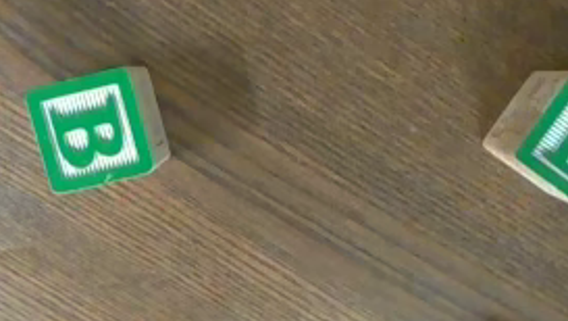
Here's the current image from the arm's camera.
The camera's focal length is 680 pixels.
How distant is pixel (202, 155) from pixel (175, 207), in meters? 0.019
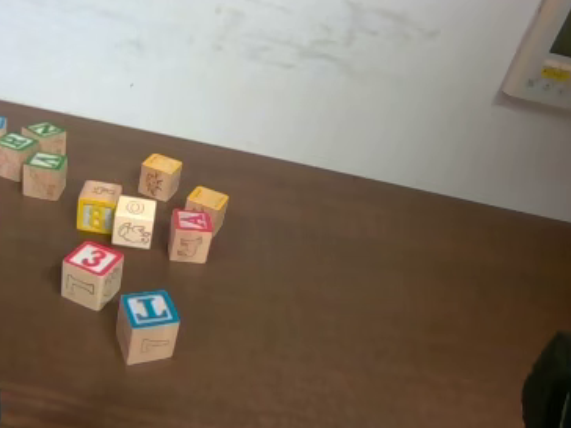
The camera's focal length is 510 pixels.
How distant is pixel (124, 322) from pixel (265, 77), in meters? 0.368
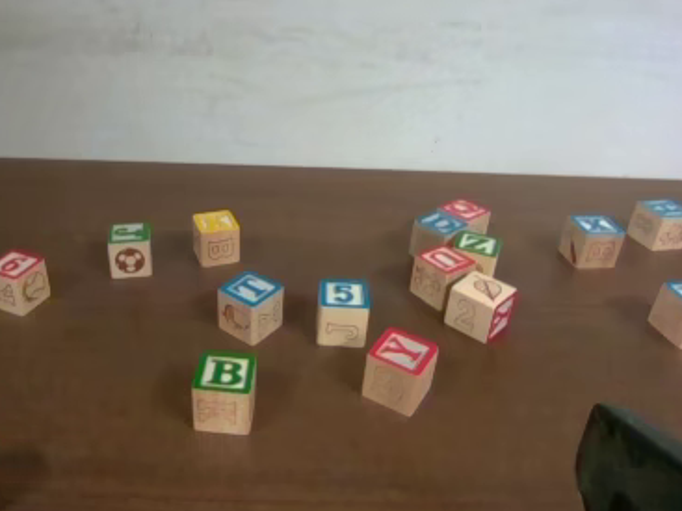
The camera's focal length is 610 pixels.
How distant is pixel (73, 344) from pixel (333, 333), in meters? 0.164
